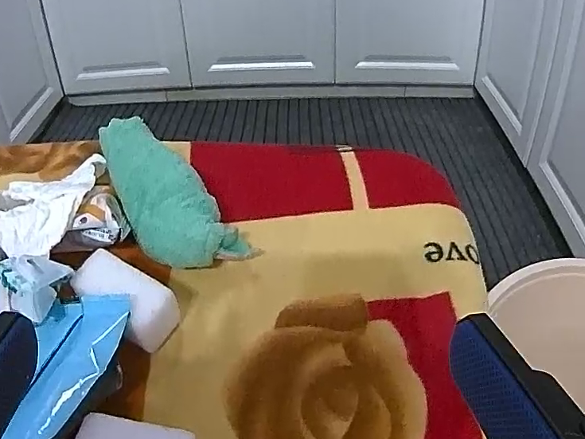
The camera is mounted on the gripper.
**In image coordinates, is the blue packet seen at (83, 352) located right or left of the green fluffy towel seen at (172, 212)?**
Left.

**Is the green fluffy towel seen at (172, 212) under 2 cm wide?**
Nope.

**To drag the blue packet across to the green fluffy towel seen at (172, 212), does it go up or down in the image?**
Up.

